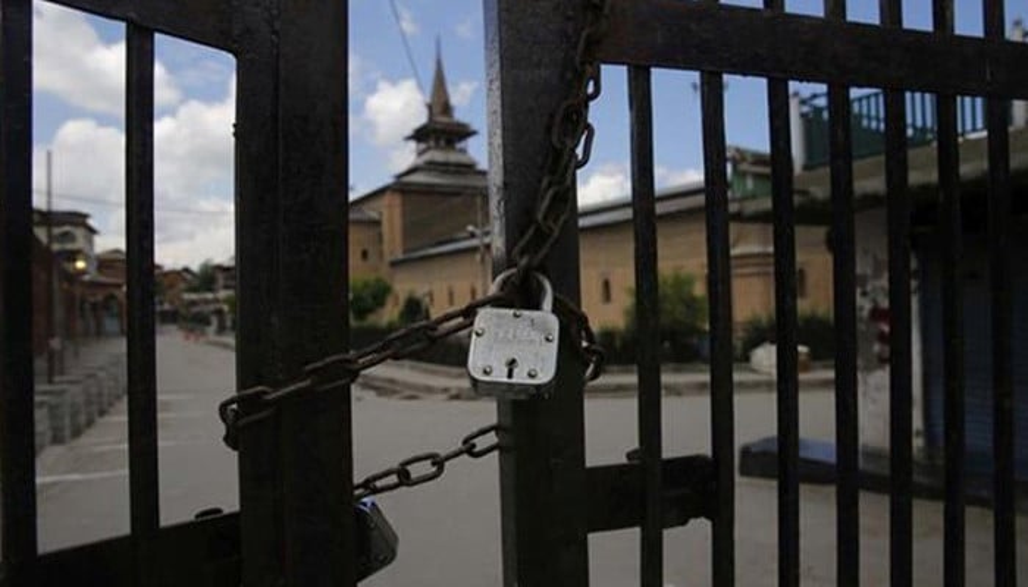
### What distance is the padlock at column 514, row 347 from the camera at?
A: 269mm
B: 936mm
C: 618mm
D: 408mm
B

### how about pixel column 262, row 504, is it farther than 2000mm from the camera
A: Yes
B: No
B

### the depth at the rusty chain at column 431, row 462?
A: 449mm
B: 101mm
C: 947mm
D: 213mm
C

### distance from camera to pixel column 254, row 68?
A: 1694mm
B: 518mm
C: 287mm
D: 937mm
D

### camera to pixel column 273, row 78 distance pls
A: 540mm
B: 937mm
B

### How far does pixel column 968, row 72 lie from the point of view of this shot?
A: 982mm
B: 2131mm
A

